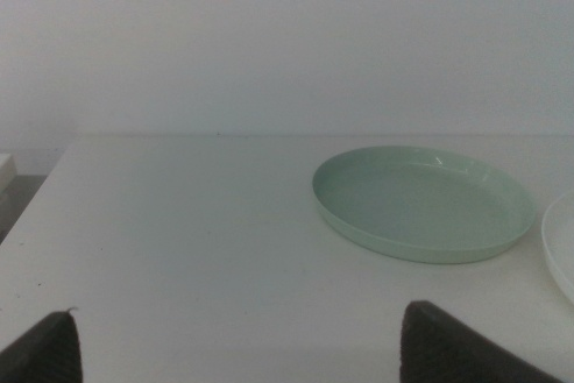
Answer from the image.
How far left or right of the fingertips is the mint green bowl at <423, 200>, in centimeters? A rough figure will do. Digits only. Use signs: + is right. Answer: +18
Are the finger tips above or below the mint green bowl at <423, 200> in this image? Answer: below
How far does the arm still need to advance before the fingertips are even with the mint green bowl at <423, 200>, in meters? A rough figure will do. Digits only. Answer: 0.35
